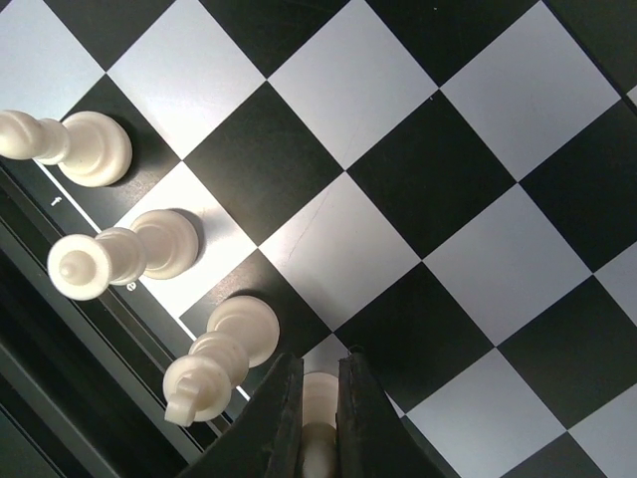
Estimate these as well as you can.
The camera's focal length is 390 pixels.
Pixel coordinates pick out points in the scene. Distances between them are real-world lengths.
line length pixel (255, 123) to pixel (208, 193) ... 2 cm.
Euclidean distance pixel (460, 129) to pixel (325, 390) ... 8 cm.
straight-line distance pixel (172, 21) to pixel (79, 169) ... 5 cm.
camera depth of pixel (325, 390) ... 10 cm.
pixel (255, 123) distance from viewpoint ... 10 cm.
